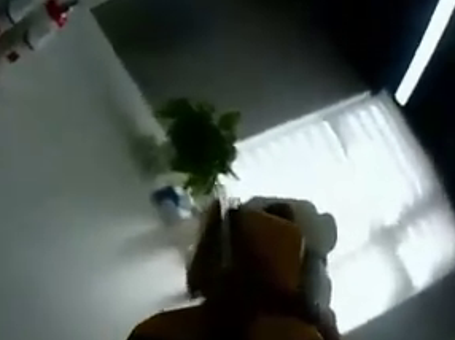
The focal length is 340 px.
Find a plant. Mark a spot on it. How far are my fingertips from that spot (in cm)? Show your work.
Where the fingertips would meet: at (223, 285), depth ~ 12.4 cm
Plant: at (202, 135), depth ~ 123.4 cm
Ahead = object depth - fingertip depth = 123.4 - 12.4 = 111.0 cm
Right of the fingertips ~ -9.7 cm
Down from the fingertips ~ -12.3 cm
Total distance = sqrt(ahead**2 + right**2 + down**2) = sqrt(111.0**2 + (-9.7)**2 + (-12.3)**2) = 112.1 cm
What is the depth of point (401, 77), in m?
2.834
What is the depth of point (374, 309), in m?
2.175
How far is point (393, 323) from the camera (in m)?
2.117
